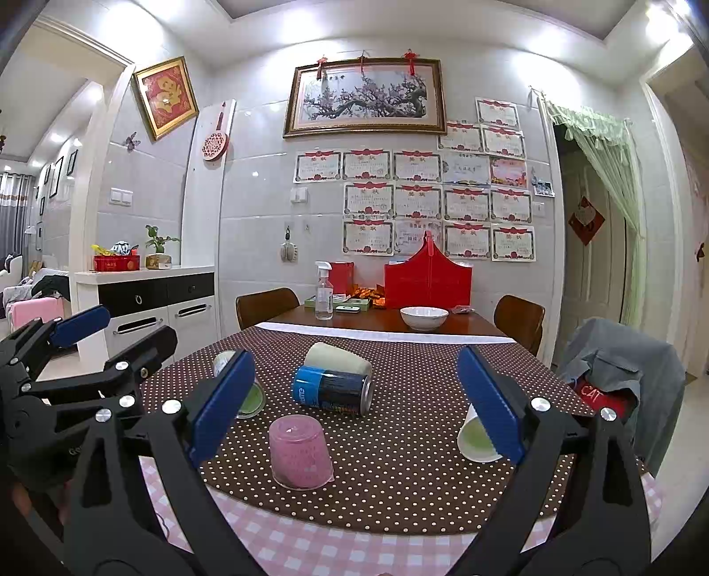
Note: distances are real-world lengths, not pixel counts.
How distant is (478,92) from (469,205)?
783 mm

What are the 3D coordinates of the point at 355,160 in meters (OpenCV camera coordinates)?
(-0.001, -0.646, 1.470)

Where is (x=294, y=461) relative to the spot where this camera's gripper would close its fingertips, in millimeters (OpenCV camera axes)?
(-62, 150, 90)

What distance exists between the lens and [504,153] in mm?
1327

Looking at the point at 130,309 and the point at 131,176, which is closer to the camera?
the point at 130,309

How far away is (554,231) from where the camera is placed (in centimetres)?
130.5

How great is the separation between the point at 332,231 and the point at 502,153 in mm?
1110

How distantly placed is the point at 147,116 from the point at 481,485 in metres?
2.101

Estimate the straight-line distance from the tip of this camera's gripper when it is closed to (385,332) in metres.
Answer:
0.718

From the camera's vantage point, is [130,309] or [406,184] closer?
[130,309]

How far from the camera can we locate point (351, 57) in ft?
4.686

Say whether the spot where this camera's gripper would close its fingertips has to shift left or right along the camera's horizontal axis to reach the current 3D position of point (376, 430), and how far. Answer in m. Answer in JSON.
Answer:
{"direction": "right", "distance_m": 0.028}

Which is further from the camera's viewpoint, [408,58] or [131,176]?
[408,58]

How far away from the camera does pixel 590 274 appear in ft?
5.579

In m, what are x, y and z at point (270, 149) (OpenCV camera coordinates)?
(-0.538, -0.786, 1.546)

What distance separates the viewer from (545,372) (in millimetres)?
476

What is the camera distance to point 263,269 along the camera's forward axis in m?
1.590

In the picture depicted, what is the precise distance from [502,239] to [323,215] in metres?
1.019

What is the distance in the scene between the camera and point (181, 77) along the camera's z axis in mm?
1285

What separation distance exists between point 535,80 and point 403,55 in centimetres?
95.4

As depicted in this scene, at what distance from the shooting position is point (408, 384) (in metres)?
0.491

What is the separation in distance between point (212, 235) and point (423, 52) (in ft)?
6.188

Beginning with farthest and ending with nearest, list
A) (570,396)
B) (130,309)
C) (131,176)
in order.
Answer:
(131,176), (130,309), (570,396)

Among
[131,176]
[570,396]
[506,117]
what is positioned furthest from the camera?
[506,117]

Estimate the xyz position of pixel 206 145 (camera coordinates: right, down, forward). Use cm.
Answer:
(-103.1, -88.5, 154.1)

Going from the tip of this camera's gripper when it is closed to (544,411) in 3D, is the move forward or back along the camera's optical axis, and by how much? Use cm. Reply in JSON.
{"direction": "back", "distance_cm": 6.5}

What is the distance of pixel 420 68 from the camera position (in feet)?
4.444
